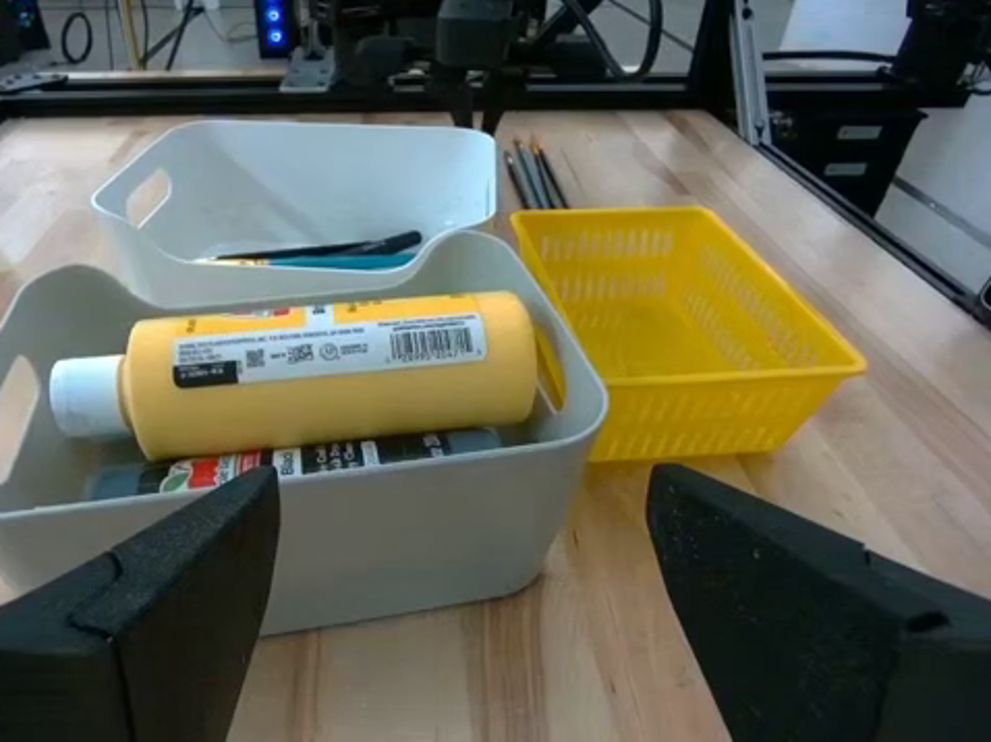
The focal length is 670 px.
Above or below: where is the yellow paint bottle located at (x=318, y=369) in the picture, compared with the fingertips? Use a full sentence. In the picture, the yellow paint bottle located at (x=318, y=369) is above the fingertips.
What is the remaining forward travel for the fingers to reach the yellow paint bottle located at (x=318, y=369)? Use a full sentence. Along the tool axis, the yellow paint bottle located at (x=318, y=369) sits beyond the tool tip by 11.1 centimeters.
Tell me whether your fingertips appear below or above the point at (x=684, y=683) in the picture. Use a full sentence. In the picture, the fingertips are above the point at (x=684, y=683).
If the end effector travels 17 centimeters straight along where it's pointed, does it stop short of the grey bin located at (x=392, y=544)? no
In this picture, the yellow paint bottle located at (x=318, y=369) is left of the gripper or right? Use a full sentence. To center on the yellow paint bottle located at (x=318, y=369), the arm must translate left.
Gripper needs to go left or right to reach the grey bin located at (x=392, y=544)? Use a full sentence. Relative to the gripper, the grey bin located at (x=392, y=544) is on the left.
